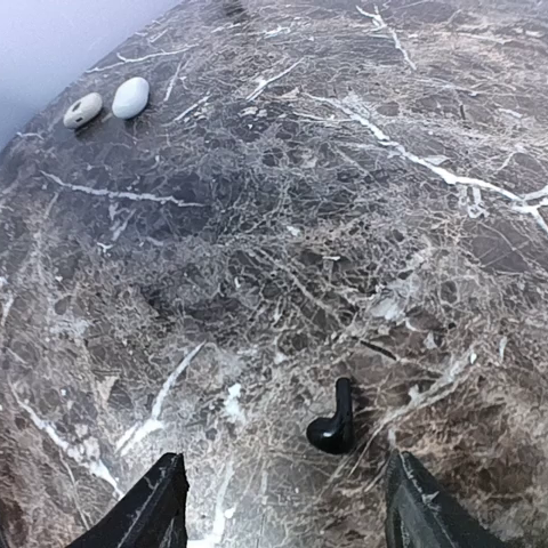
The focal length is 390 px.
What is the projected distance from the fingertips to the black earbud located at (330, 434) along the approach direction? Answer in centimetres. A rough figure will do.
3

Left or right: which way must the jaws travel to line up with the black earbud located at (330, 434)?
right

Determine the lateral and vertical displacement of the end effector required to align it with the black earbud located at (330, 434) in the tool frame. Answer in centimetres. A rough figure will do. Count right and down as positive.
(2, 2)

